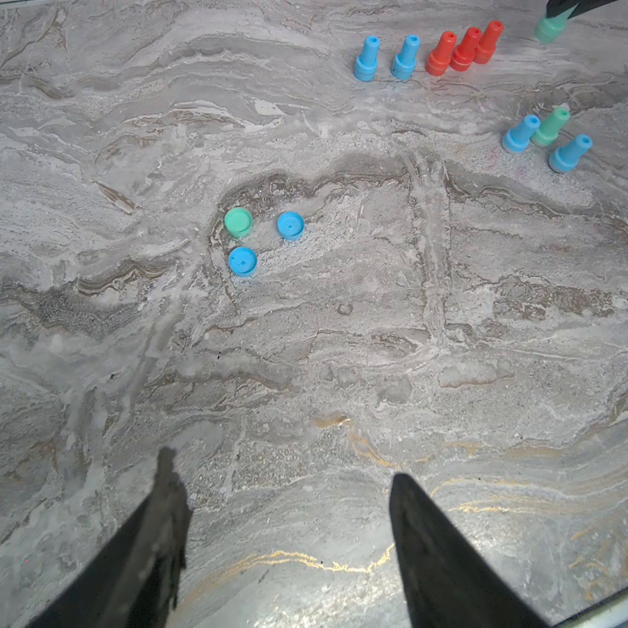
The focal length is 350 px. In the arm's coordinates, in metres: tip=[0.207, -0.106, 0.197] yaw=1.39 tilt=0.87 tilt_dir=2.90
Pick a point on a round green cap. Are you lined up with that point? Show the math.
Round green cap: pixel (239, 221)
Going straight down, the gripper lands at: (270, 469)
Offset right in the image ≈ -0.032 m
Offset up in the image ≈ 0.204 m
Image right, in the arm's axes = (cos(yaw), sin(yaw)) = (cos(1.39), sin(1.39)) = (0.180, 0.984)
Image up, in the arm's axes = (-sin(yaw), cos(yaw)) = (-0.984, 0.180)
Move = offset right × image right + offset up × image up = -0.032 × (0.180, 0.984) + 0.204 × (-0.984, 0.180) = (-0.206, 0.005) m
Goal = tip + move = (0.207, -0.106) + (-0.206, 0.005) = (0.001, -0.101) m
Length of the move = √((-0.206)² + 0.005²) = 0.206 m
Lined up (within 0.02 m)? 0.206 ≥ 0.02, so no
